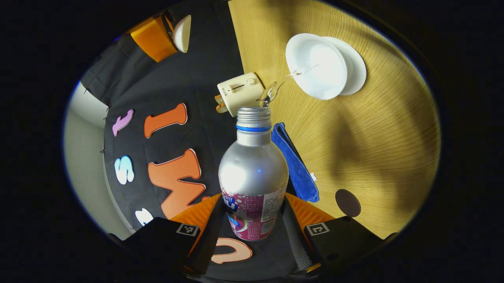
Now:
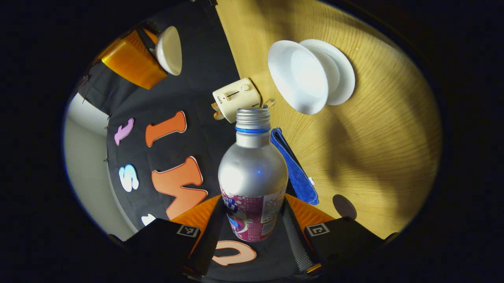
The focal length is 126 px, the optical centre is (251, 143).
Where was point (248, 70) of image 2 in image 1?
[254, 64]
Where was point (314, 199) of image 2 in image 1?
[315, 195]
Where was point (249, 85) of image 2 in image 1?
[255, 79]
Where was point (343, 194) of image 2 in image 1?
[347, 188]
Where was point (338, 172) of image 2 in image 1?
[342, 166]
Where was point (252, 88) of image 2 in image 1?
[258, 82]
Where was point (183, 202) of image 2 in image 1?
[180, 196]
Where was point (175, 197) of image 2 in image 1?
[171, 191]
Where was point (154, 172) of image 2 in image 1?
[151, 164]
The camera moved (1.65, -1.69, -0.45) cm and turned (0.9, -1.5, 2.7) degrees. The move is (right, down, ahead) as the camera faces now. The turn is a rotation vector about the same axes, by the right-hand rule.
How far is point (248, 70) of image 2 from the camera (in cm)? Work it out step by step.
Same point in image 1: (254, 64)
Lens distortion: too large to triangulate
Estimated depth ≈ 36.3 cm
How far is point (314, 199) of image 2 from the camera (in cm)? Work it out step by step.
Same point in image 1: (315, 195)
Lens distortion: too large to triangulate
Estimated depth ≈ 29.7 cm
